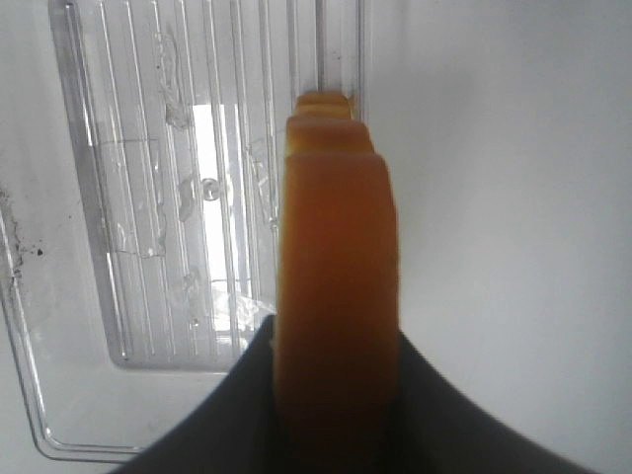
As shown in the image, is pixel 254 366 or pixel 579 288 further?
pixel 579 288

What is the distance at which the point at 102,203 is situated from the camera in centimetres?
21.8

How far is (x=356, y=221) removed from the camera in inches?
3.09

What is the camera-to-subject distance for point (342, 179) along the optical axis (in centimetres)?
8.2

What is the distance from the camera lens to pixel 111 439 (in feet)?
0.85

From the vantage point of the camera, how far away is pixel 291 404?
77mm

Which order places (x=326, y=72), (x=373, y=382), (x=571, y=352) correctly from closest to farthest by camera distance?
(x=373, y=382) < (x=326, y=72) < (x=571, y=352)

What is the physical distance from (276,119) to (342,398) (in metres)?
0.14

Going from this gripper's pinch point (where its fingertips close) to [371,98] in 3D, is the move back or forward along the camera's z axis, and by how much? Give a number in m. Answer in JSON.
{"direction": "forward", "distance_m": 0.076}

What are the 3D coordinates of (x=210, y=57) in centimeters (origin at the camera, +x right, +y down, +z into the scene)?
(-4.2, -6.4, 19.7)

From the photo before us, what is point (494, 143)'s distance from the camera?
0.648ft

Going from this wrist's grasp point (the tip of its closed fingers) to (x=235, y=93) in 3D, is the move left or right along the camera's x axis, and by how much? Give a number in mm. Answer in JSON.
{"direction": "left", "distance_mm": 33}

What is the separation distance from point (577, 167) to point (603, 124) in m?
0.02

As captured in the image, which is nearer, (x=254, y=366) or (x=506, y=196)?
(x=254, y=366)

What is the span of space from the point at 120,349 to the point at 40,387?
51mm

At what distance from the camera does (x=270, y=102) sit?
0.656 feet

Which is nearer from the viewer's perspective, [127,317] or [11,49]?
[11,49]

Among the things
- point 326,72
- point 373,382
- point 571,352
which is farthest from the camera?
point 571,352

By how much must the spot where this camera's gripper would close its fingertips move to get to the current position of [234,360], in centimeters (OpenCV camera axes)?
(-4.0, 3.7, 11.8)

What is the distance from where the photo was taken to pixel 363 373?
0.08 m

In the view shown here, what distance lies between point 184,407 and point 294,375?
19.6 centimetres

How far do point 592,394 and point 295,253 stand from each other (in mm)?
211

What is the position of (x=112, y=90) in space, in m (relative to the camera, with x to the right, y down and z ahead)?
(-0.084, -0.053, 0.204)

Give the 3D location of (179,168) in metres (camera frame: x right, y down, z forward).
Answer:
(-0.059, -0.022, 0.211)

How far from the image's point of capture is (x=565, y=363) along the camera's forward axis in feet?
0.73

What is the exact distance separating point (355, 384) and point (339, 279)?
0.02 meters

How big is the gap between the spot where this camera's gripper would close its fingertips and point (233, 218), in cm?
10.7
